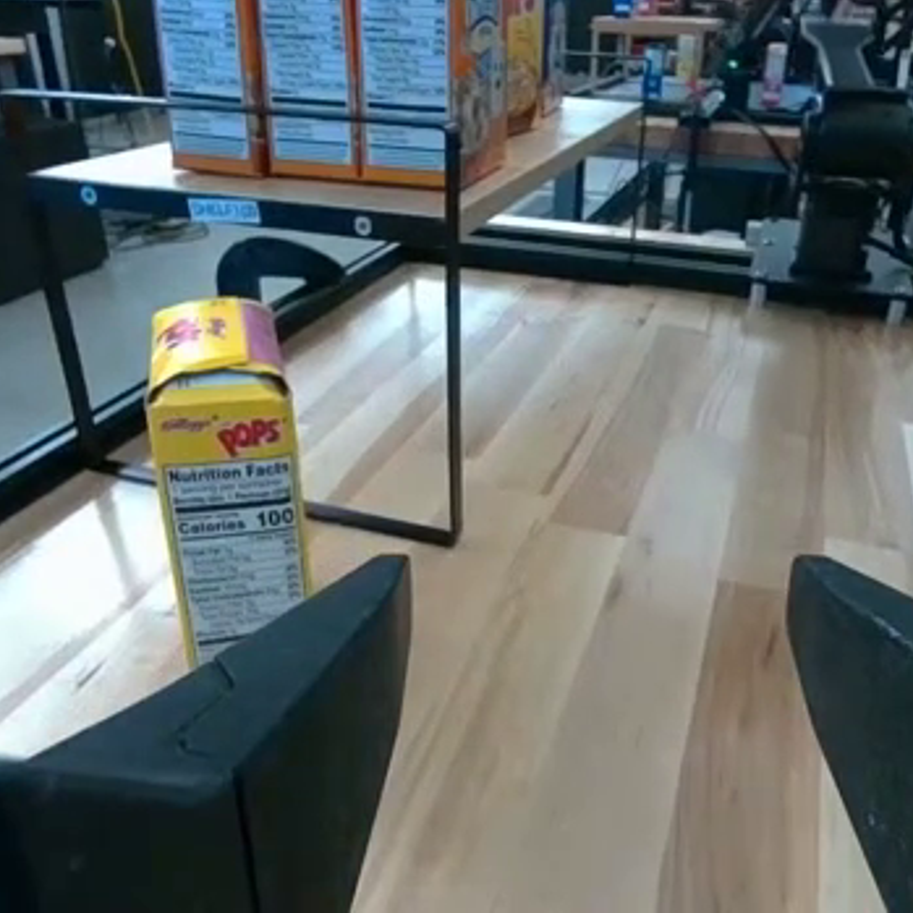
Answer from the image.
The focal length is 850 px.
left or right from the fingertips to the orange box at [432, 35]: left
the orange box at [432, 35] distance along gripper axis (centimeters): 26.0
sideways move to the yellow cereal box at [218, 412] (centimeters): left by 10.0
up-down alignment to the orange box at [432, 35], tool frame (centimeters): up by 9.4
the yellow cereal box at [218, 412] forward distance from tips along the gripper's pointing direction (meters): 0.132
